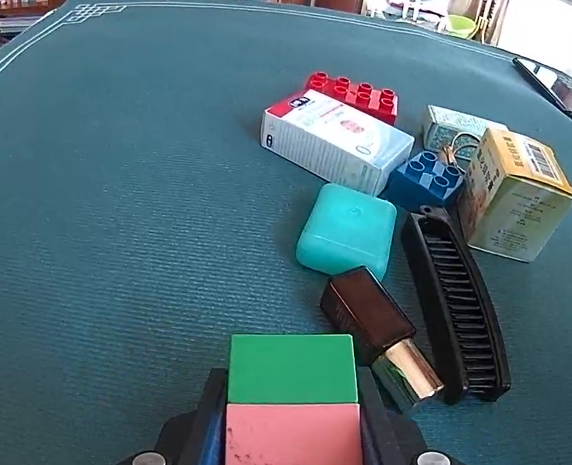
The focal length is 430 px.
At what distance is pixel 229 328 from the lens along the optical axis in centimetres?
16.1

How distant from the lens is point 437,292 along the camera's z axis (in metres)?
0.17

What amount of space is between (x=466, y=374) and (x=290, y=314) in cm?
7.3

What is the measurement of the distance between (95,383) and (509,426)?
6.24 inches

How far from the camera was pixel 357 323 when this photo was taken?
15.1 centimetres

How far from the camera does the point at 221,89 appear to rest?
0.996 feet

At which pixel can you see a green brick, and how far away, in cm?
(293,368), 10.0 cm

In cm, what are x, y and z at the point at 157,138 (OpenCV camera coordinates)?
(-7.7, -5.7, 24.8)

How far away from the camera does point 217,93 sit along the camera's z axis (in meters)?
0.30

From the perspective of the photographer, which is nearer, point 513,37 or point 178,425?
point 178,425

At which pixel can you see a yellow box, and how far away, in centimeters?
(515, 195), 18.6 centimeters

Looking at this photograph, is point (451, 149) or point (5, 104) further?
point (5, 104)

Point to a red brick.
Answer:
(353,90)

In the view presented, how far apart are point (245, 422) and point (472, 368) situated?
98 millimetres

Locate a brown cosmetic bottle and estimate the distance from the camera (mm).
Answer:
[378,336], 146 mm

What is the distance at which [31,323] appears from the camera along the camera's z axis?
0.487 ft

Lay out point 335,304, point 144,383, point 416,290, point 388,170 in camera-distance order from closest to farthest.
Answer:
point 144,383
point 335,304
point 416,290
point 388,170

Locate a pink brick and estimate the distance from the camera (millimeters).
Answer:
(293,449), 88 millimeters

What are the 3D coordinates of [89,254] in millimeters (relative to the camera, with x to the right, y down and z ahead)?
(-87, 8, 178)

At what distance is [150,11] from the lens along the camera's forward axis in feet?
1.47

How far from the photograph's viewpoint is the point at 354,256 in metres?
0.18

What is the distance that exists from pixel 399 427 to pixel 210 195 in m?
0.16

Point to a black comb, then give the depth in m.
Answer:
(459, 304), 0.170 m
